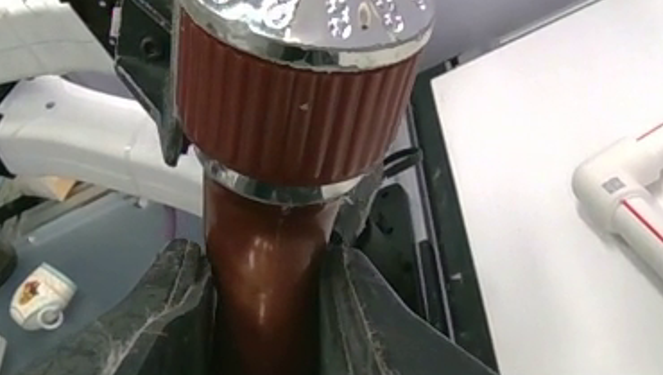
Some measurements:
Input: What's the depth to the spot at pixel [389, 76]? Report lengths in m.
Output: approximately 0.111 m
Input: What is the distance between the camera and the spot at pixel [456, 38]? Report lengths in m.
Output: approximately 0.745 m
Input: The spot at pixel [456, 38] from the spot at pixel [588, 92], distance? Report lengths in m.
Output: approximately 0.184 m
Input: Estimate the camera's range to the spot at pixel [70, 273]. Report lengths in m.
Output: approximately 0.809 m
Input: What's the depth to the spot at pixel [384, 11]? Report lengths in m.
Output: approximately 0.110 m
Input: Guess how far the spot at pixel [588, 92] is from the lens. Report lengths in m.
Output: approximately 0.593 m
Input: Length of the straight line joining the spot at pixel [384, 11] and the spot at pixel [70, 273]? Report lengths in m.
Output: approximately 0.764 m
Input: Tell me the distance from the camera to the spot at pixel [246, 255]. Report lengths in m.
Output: approximately 0.128 m
